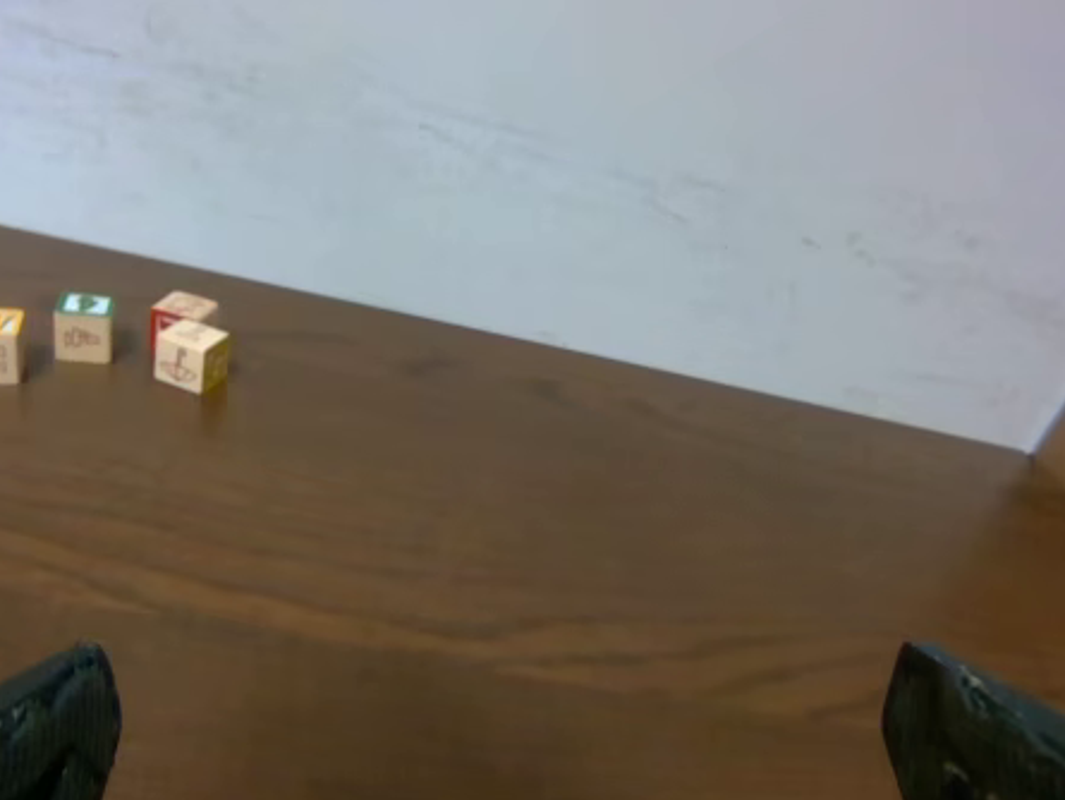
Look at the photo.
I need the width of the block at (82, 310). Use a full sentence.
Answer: The width across the block at (82, 310) works out to 3.0 centimeters.
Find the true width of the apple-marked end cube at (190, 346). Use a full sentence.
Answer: A gripper closing on the apple-marked end cube at (190, 346) needs an opening of about 3.9 centimeters.
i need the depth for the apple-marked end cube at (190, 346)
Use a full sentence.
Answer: Looking through the camera, the apple-marked end cube at (190, 346) is about 44.1 centimeters away.
